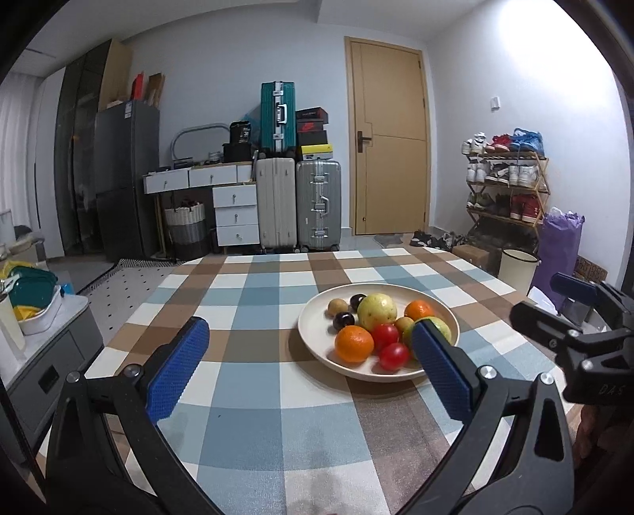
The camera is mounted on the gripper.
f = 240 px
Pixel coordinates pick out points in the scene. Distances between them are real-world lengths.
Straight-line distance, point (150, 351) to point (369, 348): 25.6 centimetres.
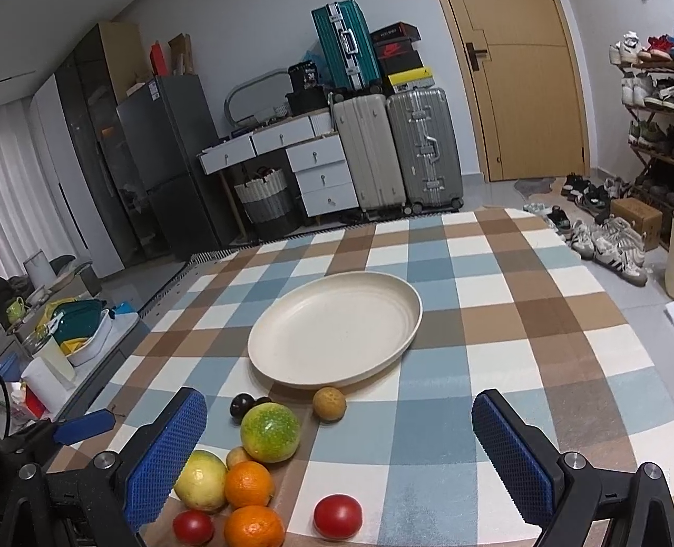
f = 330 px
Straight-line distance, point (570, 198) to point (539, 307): 179.1 centimetres.
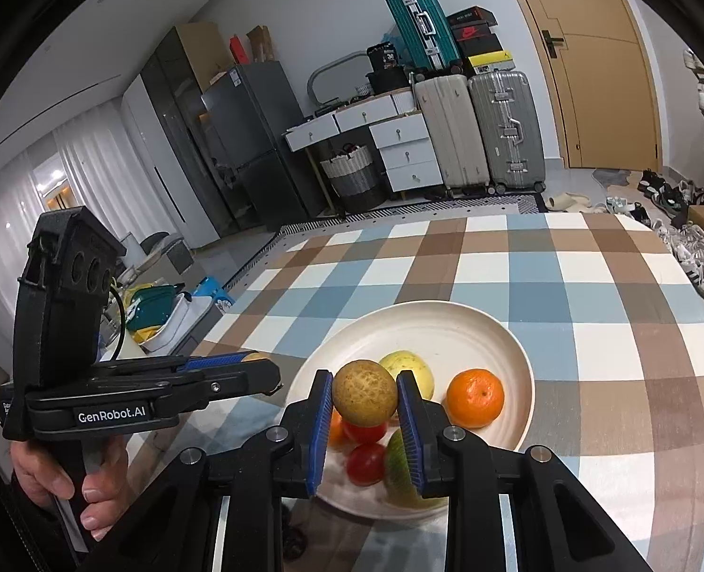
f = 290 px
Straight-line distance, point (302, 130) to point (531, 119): 142.0 centimetres.
